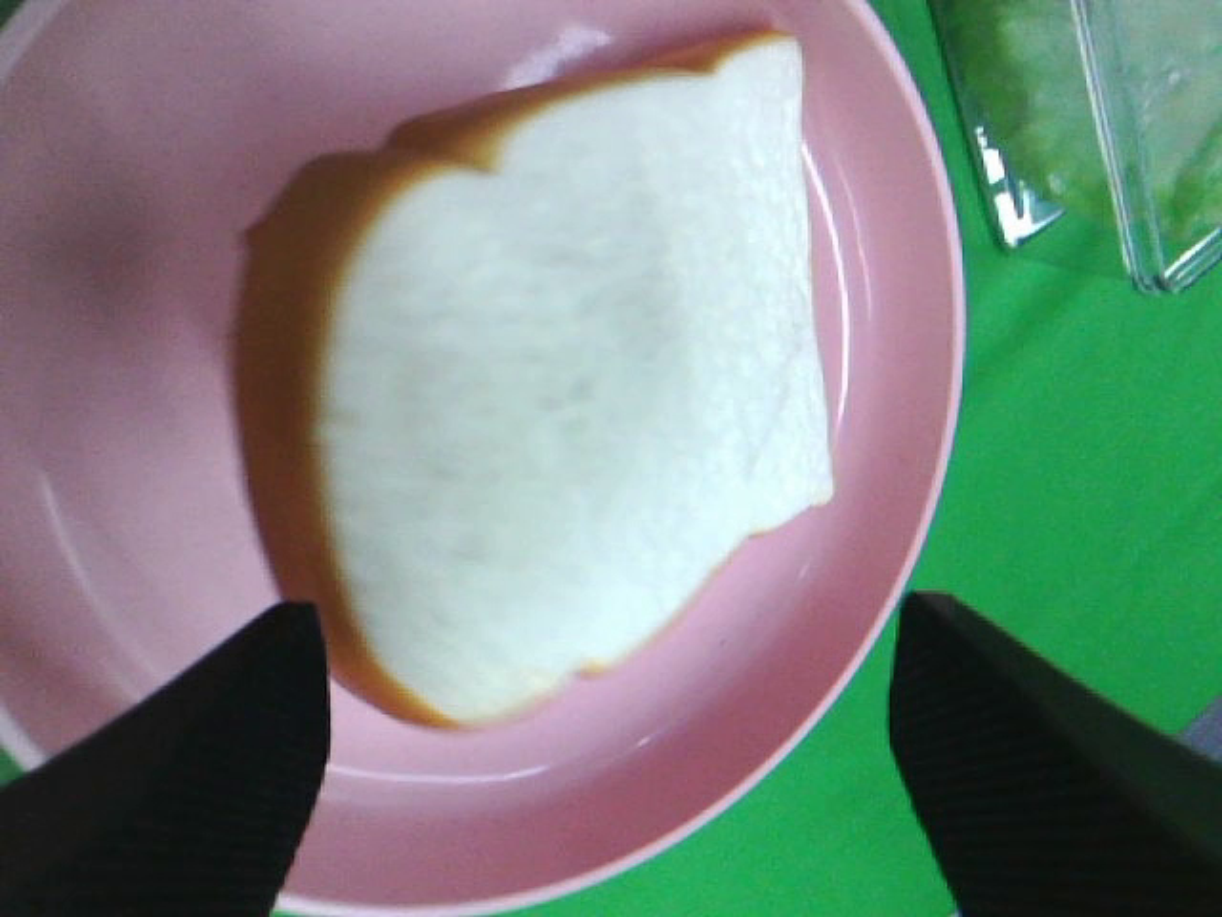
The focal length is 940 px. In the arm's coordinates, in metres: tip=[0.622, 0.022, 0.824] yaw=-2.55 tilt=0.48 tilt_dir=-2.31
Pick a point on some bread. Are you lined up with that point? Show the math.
Bread: pixel (527, 377)
Where the gripper would land: (458, 520)
Offset right in the picture ≈ 0.015 m
Offset up in the picture ≈ 0.025 m
Picture right, in the arm's axes = (cos(yaw), sin(yaw)) = (cos(-2.55), sin(-2.55)) = (-0.830, -0.558)
Picture up, in the arm's axes = (-sin(yaw), cos(yaw)) = (0.558, -0.830)
Move = offset right × picture right + offset up × picture up = 0.015 × (-0.830, -0.558) + 0.025 × (0.558, -0.830) = (0.002, -0.029) m
Goal = tip + move = (0.622, 0.022) + (0.002, -0.029) = (0.624, -0.007) m
Length of the move = √(0.002² + (-0.029)²) = 0.029 m
Lined up (within 0.02 m)? 0.029 ≥ 0.02, so no
